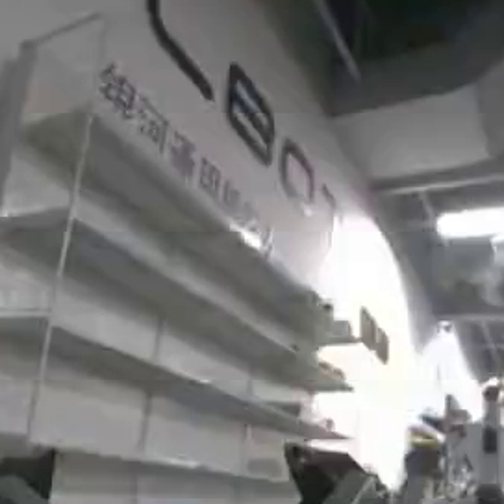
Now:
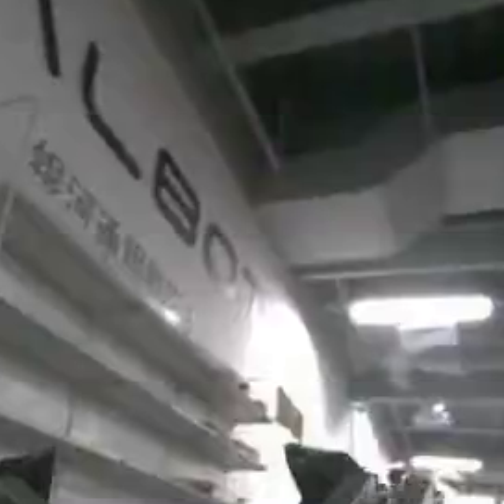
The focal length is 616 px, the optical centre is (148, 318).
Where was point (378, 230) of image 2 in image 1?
[469, 135]
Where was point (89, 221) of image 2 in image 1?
[164, 145]
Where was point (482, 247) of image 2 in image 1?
out of view
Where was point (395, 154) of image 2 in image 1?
[489, 47]
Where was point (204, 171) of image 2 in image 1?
[278, 84]
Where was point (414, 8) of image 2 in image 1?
out of view
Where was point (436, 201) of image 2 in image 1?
out of view
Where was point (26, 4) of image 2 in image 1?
out of view
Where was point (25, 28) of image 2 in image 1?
out of view
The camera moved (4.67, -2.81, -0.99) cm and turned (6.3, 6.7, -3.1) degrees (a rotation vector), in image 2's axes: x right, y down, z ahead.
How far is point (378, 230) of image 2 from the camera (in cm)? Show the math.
Same point in image 1: (469, 135)
Lens distortion: small
Without the rotation = (469, 135) rotated by (-6.3, -6.7, 3.1) degrees = (383, 228)
Shift in x = 383 - 378 = 5 px, too small to triangulate
Depth ~ 502.3 cm
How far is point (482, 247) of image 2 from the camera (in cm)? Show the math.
Same point in image 1: out of view, so can't triangulate
Depth ~ 542.8 cm
